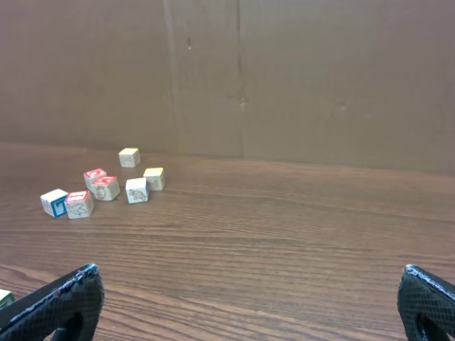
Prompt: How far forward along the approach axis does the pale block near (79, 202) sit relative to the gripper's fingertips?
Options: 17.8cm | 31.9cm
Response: 31.9cm

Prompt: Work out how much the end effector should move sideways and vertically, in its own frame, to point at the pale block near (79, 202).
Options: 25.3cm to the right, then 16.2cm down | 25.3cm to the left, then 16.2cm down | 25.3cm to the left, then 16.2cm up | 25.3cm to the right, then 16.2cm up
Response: 25.3cm to the left, then 16.2cm down

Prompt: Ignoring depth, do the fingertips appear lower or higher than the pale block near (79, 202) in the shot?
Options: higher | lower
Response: lower

